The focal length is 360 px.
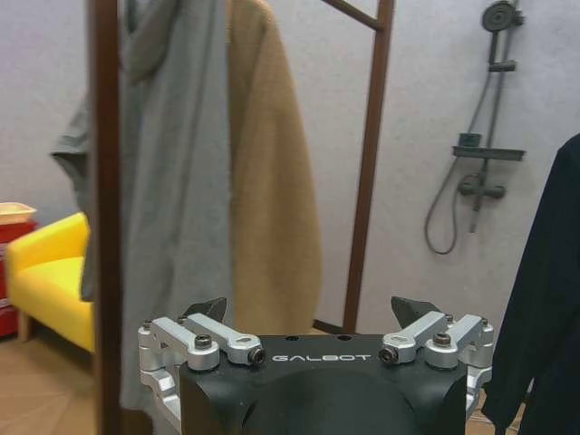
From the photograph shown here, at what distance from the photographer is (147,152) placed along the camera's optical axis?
0.44 m

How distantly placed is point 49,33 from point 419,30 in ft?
5.85

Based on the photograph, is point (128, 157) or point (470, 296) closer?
point (128, 157)

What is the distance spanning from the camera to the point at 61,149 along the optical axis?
1.410 feet

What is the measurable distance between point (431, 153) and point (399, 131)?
0.19m

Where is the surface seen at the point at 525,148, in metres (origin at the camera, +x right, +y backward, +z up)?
(0.991, -1.506, 0.318)

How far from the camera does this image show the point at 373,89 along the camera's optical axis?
0.99 m

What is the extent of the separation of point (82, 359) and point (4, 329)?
1.542ft

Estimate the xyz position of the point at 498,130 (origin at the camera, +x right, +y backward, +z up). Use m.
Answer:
(0.903, -1.549, 0.406)

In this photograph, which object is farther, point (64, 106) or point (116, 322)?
point (64, 106)

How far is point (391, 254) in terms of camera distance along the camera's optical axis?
1.85 meters

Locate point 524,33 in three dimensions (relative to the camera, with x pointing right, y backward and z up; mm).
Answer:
(961, -1466, 782)

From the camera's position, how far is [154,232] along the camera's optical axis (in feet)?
1.50

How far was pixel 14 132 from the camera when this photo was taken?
5.632 ft

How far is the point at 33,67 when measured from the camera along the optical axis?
171.9 cm

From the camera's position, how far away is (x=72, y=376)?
1536mm

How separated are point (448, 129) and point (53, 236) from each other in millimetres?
1930

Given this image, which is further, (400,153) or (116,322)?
(400,153)

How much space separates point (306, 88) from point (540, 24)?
1.08 m

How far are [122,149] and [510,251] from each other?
5.403 feet

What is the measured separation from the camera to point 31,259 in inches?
64.75
